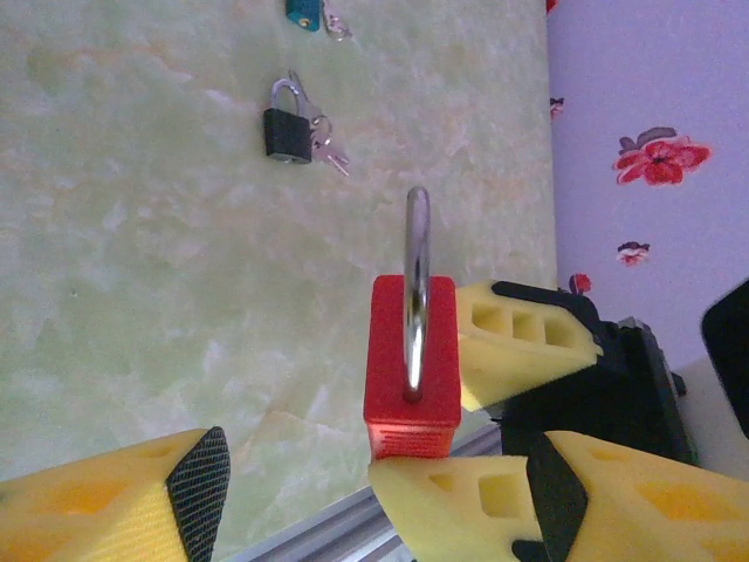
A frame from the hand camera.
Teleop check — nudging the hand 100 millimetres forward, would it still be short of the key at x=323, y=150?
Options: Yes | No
Yes
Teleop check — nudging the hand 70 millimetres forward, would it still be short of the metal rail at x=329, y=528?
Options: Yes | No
Yes
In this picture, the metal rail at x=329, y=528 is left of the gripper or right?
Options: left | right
left
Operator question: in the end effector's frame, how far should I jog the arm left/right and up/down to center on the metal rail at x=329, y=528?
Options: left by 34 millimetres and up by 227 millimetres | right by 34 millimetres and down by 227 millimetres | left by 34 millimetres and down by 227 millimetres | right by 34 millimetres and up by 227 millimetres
left by 34 millimetres and down by 227 millimetres
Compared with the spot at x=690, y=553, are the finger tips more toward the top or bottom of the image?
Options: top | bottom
top
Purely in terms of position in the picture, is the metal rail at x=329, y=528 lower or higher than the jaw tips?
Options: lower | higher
lower
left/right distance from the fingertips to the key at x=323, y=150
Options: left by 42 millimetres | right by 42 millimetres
left by 42 millimetres
